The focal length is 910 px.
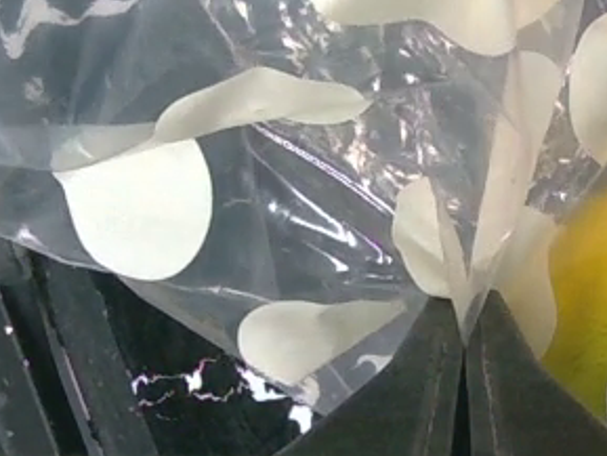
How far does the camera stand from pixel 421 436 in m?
0.087

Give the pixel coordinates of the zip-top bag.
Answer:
[427, 97]

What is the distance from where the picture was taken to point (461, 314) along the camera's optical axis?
13.0cm

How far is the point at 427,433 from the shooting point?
88 millimetres

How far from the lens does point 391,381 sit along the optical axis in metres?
0.103

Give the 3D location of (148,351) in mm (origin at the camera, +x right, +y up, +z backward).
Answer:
(-41, -34, -264)

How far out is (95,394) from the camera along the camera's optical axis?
27.8cm

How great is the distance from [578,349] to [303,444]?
0.059m

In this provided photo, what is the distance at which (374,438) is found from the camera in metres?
0.086

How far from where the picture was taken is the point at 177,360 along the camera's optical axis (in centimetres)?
25.9

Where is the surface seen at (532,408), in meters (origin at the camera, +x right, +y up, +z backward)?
(0.024, -0.019, -0.092)

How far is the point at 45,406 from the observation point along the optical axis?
11.37 inches
